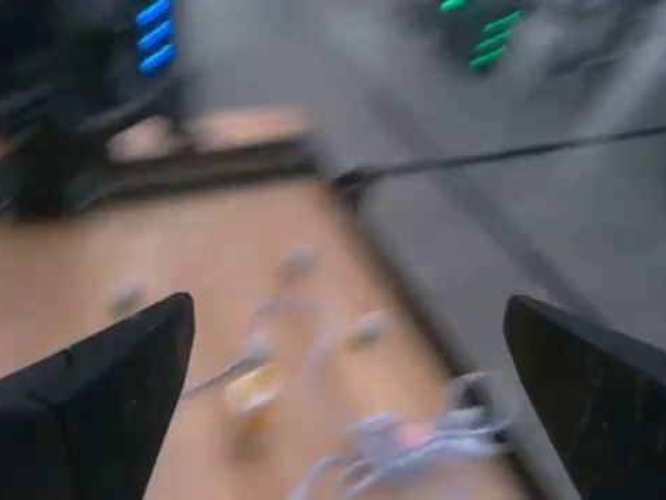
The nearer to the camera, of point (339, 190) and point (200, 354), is point (200, 354).
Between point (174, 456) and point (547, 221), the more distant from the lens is point (547, 221).
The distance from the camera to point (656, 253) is 88.0 inches.
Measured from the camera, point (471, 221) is 83.5 inches away.
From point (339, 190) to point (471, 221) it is 62.9 inches.
